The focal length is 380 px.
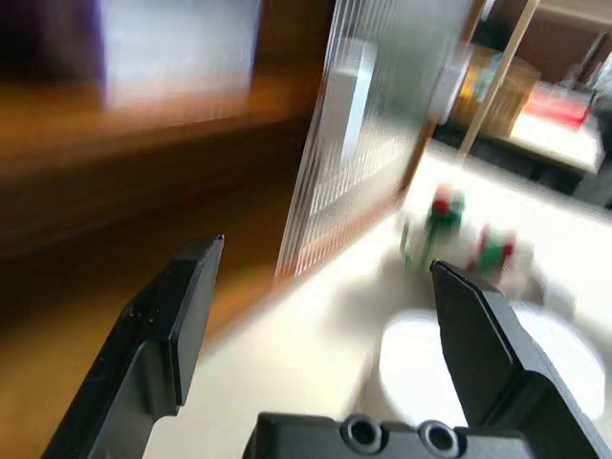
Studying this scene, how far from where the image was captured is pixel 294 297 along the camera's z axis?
0.992 feet

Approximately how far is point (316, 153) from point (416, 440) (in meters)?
0.189

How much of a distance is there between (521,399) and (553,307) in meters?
0.327

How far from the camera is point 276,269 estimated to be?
29.7 cm

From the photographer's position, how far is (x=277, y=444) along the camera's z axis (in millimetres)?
56

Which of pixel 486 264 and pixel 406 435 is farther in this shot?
pixel 486 264

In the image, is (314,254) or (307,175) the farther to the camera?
(314,254)

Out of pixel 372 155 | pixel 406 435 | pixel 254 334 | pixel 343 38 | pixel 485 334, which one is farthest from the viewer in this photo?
pixel 372 155

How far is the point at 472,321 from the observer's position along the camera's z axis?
3.51 inches

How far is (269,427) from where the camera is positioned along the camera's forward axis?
5.8 cm

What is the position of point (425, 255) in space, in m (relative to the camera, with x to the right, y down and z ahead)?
(0.120, 0.024, 0.376)

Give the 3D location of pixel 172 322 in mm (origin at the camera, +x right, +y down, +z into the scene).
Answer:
(-26, 18, 73)

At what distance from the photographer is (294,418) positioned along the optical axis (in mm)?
60

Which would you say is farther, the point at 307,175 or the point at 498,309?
the point at 307,175

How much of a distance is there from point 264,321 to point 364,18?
0.210 meters

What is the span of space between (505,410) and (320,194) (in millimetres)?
216

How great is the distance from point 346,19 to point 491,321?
18.4 centimetres

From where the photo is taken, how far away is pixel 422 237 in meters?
0.373

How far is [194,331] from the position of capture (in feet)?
0.285

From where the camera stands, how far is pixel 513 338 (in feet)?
0.255

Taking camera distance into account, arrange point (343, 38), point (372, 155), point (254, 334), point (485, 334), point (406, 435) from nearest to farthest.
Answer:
point (406, 435) < point (485, 334) < point (343, 38) < point (254, 334) < point (372, 155)

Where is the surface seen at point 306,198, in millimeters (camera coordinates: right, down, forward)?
(1, -23, 263)

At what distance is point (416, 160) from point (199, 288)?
0.422 meters
